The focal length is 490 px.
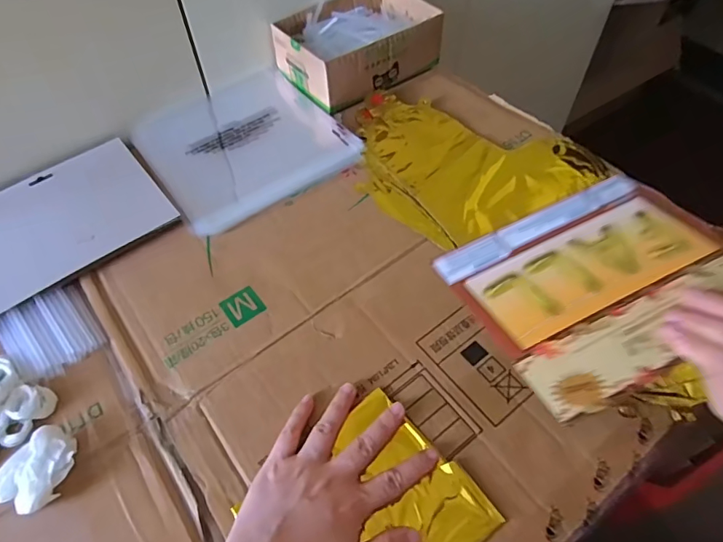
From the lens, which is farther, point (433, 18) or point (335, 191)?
point (433, 18)

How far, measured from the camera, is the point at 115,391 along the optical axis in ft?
1.317

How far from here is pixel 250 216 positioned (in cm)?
51.2

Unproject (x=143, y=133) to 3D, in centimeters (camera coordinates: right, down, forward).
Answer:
(-27.5, -17.4, 59.5)

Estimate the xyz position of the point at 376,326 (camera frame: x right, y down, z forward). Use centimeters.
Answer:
(1.2, 4.8, 43.3)

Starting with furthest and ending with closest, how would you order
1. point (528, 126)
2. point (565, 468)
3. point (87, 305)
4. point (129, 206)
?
point (528, 126) > point (129, 206) > point (87, 305) > point (565, 468)

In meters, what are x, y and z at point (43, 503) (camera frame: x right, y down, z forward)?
(-0.227, 0.165, 0.342)

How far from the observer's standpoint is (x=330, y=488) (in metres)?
0.336

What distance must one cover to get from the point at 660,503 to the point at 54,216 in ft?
2.516

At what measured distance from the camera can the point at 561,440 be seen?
1.249 feet

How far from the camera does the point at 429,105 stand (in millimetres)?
602

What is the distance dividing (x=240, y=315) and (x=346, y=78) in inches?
12.46

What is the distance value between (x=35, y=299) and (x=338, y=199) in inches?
12.18

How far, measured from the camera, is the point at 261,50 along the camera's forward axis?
679mm

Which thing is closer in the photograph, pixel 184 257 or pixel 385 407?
pixel 385 407

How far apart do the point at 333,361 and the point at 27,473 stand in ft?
0.772

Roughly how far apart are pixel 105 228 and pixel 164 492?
268 millimetres

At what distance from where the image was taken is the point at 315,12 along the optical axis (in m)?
0.633

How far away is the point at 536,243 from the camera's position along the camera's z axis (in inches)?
16.03

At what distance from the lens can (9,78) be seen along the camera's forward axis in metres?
0.553

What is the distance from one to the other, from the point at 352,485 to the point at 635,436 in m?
0.218

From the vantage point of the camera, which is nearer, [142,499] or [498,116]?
[142,499]

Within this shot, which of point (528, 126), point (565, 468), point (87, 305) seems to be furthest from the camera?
point (528, 126)
